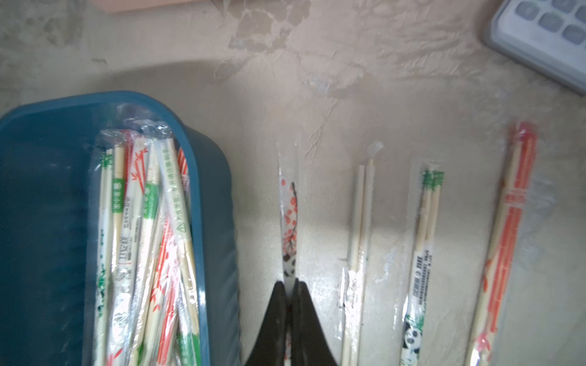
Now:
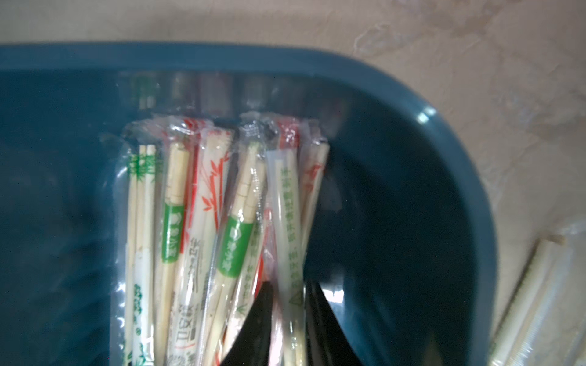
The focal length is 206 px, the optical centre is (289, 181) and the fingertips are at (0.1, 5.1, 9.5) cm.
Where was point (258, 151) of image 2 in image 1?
[153, 142]
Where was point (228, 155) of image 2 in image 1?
[146, 148]
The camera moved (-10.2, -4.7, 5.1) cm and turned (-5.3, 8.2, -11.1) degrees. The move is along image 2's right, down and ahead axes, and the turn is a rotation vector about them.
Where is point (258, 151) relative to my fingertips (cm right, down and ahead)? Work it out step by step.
Same point in image 1: (153, 142)
Lens distortion: small
Corrected for the turn = (153, 142) rotated by (5.3, -8.2, 11.1) degrees = (115, 84)
Disparity in x = 115 − 258 = -143 px
Pixels from centre = 115 − 289 = -174 px
Depth = (focal length × move right − pixels from centre × move ahead) ÷ disparity = (206 × (-10.2) − (-174) × 5.1) ÷ (-143) = (-2101.2 − (-887.4)) ÷ (-143) = -1213.8 ÷ (-143) = 8.5 cm
Right of the camera = (x − centre x) × depth ÷ focal length = (258 − 289) × 8.5 ÷ 206 = -1.3 cm
Down from the camera = (y − centre y) × depth ÷ focal length = (151 − 181) × 8.5 ÷ 206 = -1.2 cm
Offset = (right, down, depth) − fingertips = (-1.3, -1.2, 8.5) − (0.1, 5.1, 9.5) = (-1.4, -6.3, -1.0) cm
Between the fingers? no
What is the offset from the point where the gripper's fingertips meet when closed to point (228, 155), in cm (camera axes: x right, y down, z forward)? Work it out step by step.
Same point in image 1: (146, 148)
Lens distortion: small
Corrected for the turn = (146, 148) rotated by (5.3, -8.2, 11.1) degrees = (105, 88)
Disparity in x = 105 − 228 = -123 px
Pixels from centre = 105 − 289 = -184 px
Depth = (focal length × move right − pixels from centre × move ahead) ÷ disparity = (206 × (-10.2) − (-184) × 5.1) ÷ (-123) = (-2101.2 − (-938.4)) ÷ (-123) = -1162.8 ÷ (-123) = 9.5 cm
Right of the camera = (x − centre x) × depth ÷ focal length = (228 − 289) × 9.5 ÷ 206 = -2.8 cm
Down from the camera = (y − centre y) × depth ÷ focal length = (155 − 181) × 9.5 ÷ 206 = -1.2 cm
Offset = (right, down, depth) − fingertips = (-2.8, -1.2, 9.5) − (0.1, 5.1, 9.5) = (-2.9, -6.3, 0.0) cm
Between the fingers? no
